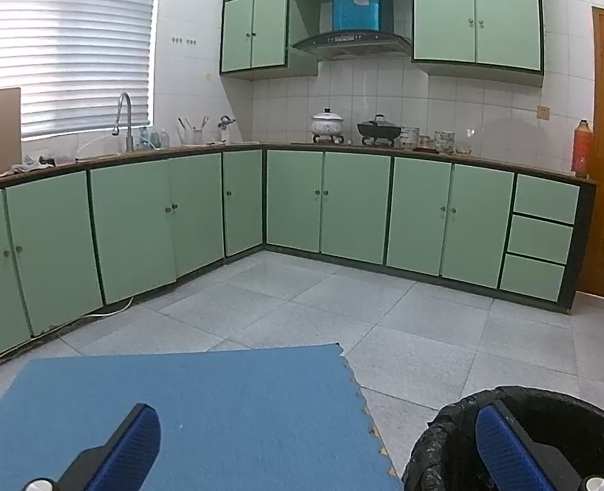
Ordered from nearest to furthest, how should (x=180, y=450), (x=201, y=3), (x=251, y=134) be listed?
1. (x=180, y=450)
2. (x=201, y=3)
3. (x=251, y=134)

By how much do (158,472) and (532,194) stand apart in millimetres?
2117

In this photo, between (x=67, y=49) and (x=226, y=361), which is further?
(x=67, y=49)

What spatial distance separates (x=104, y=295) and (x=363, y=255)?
1.57 meters

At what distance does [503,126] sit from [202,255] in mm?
2122

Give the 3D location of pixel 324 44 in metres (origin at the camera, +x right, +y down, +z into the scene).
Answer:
(0.136, -1.347, 2.395)

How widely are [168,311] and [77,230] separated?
62.2cm

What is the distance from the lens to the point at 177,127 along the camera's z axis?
263.6cm

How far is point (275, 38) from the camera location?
2.56 meters

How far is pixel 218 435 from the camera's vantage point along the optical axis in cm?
43.7

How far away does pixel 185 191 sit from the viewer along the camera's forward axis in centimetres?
216.9

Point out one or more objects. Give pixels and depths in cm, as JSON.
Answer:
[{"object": "blue cloth", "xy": [215, 472], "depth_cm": 37.8}]

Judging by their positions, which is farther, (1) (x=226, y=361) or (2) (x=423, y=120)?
(2) (x=423, y=120)

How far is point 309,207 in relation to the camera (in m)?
2.64

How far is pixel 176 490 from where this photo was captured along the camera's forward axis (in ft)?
1.15

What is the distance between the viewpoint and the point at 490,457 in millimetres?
93

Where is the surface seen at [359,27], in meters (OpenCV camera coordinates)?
(0.367, -1.493, 2.373)

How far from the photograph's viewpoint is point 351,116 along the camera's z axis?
2.86 m
